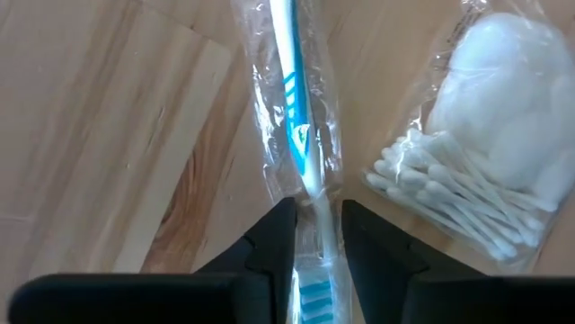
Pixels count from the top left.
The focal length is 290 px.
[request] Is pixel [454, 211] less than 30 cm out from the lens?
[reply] yes
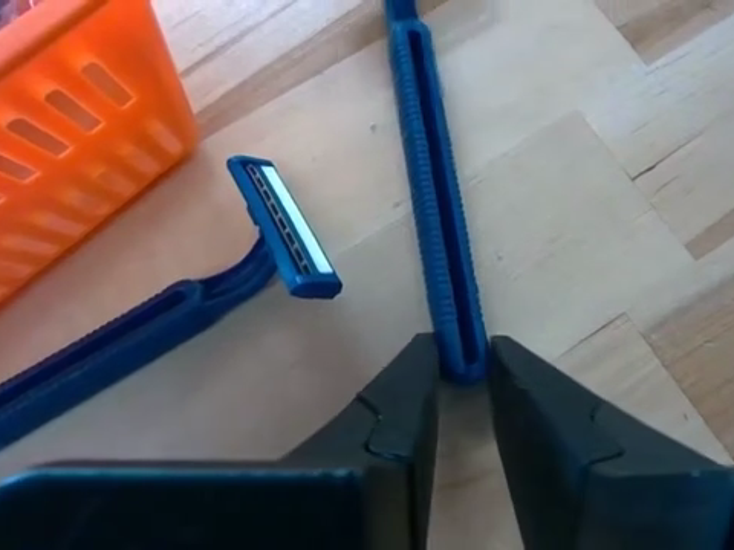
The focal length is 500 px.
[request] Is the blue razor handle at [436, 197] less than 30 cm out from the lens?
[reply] yes
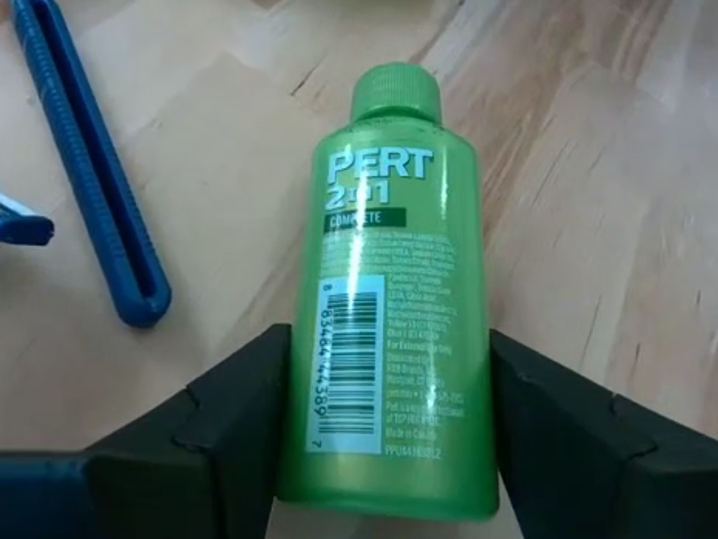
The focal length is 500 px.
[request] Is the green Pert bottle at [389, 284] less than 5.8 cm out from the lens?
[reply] no
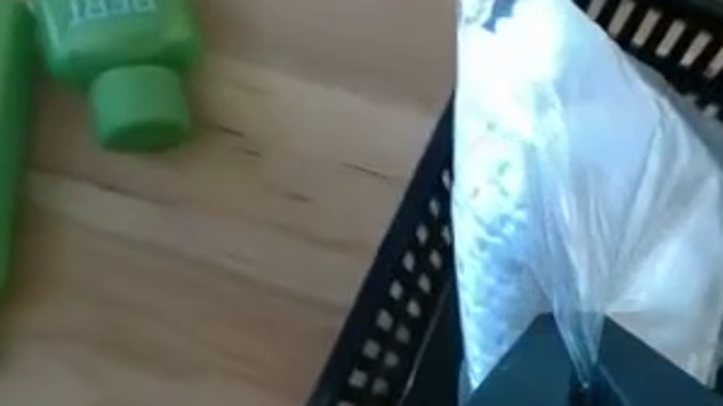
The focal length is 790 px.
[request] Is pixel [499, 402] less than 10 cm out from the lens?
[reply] yes
